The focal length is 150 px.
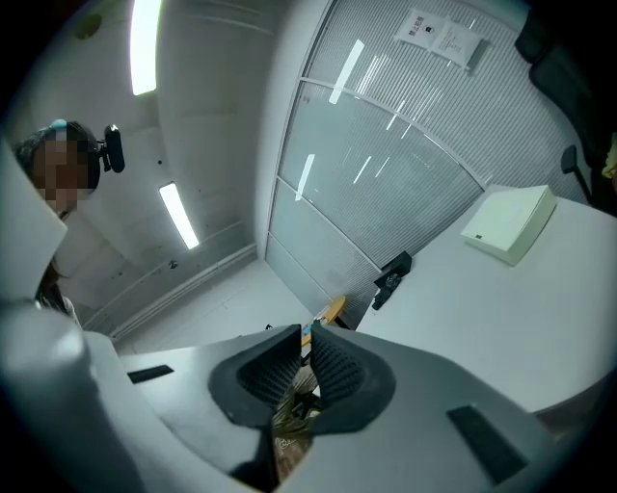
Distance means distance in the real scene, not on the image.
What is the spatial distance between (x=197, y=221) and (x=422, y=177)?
325.9 cm

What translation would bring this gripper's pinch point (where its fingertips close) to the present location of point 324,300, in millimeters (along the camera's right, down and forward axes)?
(251, 758, 2095)

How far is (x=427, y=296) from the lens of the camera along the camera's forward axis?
1.460 ft

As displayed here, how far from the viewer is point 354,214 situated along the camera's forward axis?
121.1 centimetres

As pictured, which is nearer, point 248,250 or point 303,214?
point 303,214

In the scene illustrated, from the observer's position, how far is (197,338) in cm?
214.5

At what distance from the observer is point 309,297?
247.7 cm

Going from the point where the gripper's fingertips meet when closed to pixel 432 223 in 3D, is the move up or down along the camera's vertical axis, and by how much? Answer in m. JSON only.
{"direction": "up", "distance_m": 0.227}

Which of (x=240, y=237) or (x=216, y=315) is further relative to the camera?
(x=240, y=237)

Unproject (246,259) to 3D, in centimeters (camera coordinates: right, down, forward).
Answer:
(-139.7, 23.0, 310.5)

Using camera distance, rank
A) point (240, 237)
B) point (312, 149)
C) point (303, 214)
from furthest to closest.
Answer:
point (240, 237) > point (303, 214) > point (312, 149)

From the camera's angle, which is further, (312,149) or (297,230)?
(297,230)

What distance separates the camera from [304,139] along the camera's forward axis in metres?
1.16

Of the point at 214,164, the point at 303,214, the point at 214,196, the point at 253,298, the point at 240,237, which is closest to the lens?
the point at 303,214

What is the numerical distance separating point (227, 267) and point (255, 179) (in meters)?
1.76

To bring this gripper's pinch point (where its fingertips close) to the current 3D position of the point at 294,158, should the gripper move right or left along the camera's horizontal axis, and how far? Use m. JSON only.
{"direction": "left", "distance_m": 0.139}

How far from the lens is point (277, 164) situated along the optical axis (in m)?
1.50

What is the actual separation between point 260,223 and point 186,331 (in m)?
2.63

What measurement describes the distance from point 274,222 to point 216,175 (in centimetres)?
133.0

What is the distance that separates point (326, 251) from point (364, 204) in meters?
0.73

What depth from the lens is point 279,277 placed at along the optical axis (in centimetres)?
302.0

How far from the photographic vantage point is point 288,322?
8.640 ft

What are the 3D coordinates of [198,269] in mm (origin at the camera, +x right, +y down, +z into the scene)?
(-2418, 435, 2724)

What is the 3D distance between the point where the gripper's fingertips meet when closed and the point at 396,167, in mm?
1098

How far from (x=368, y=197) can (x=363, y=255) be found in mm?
537

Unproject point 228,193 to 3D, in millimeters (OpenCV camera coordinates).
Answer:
(-1515, -1069, 2464)

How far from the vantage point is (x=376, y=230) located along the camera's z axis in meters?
1.14
